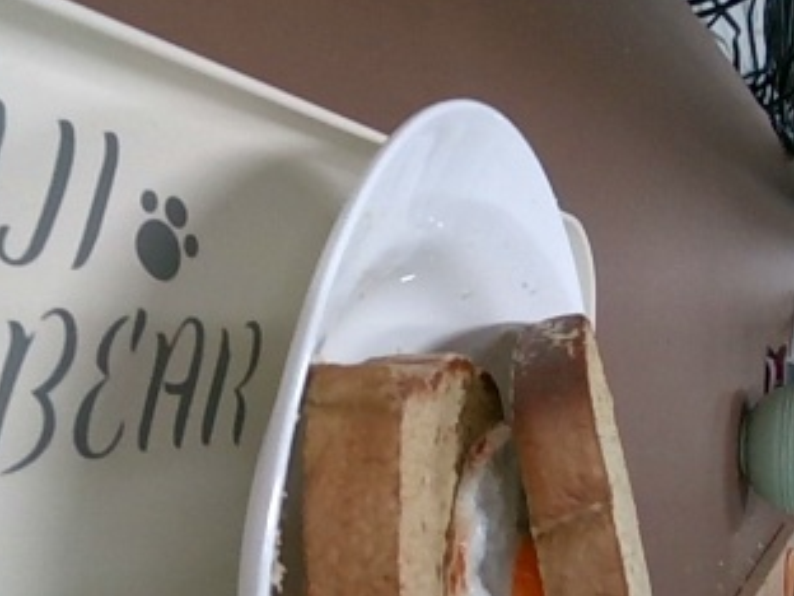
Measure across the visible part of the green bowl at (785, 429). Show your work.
Physical size: about 10.1 cm
Edge pixels: (782, 385), (782, 508)
Size in pixels = 508 - 385 = 123 px
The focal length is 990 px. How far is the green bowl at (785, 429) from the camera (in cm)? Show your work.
Distance = focal length * physical size / size in pixels = 990 * 10.1 / 123 = 81.3 cm
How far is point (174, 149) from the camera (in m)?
0.221
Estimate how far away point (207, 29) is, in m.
0.234
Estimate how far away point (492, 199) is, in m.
0.255
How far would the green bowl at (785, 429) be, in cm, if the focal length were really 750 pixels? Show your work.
Distance = focal length * physical size / size in pixels = 750 * 10.1 / 123 = 61.6 cm
